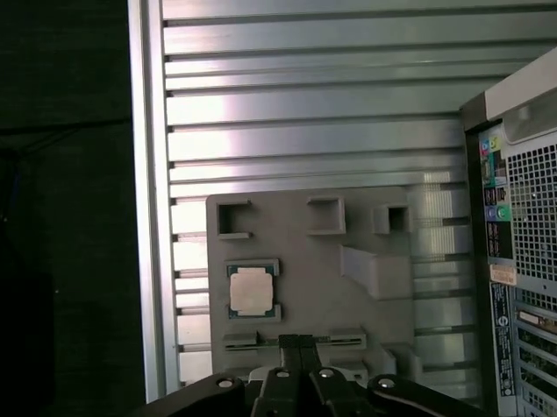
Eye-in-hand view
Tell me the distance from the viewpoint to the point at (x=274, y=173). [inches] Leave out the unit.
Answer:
15.1
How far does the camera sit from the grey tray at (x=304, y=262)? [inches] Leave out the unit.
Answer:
14.7
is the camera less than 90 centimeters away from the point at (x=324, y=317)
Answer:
yes
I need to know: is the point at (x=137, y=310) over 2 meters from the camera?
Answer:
no
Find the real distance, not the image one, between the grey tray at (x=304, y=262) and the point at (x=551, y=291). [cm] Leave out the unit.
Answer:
21.7
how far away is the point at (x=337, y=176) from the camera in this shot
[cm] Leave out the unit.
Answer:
38.5
